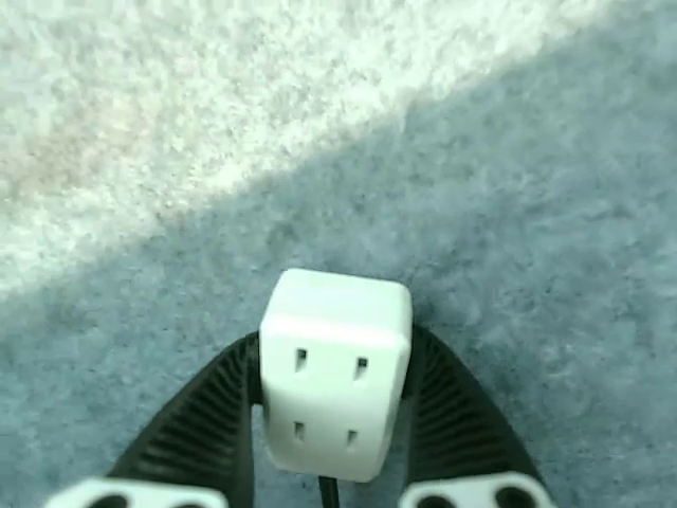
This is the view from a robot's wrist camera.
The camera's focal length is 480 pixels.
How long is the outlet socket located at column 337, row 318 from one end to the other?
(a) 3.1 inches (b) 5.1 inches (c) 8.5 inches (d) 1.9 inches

d

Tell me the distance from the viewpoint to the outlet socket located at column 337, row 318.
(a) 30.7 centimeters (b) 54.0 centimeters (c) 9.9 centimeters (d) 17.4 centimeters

c

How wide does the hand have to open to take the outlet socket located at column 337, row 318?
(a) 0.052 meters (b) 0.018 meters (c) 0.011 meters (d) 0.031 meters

d

